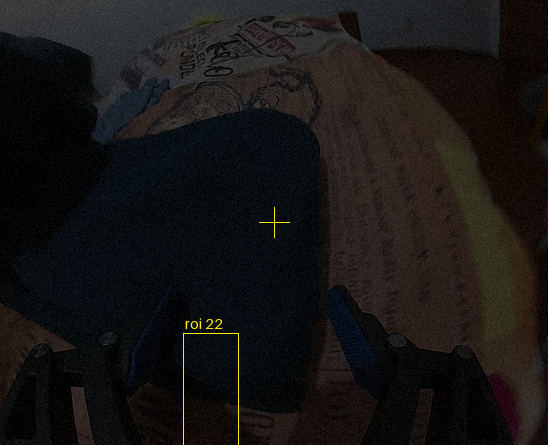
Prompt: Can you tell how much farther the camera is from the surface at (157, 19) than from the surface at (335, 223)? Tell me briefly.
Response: Depth difference is 835 millimetres.

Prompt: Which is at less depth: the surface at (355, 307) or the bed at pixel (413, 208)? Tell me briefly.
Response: The surface at (355, 307) is in front.

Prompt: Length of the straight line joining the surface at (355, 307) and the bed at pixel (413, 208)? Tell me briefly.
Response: That's roughly 95 millimetres.

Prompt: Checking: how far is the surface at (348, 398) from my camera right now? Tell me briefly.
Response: The depth is 97 millimetres.

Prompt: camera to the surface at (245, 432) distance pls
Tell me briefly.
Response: Around 83 millimetres.

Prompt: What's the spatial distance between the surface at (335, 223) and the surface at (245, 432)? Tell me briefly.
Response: Straight line: 131 millimetres.

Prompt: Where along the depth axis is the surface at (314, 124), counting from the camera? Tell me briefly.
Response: I'd estimate 234 millimetres.

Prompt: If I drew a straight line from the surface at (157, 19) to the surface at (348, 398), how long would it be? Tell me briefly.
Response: That's roughly 1687 millimetres.

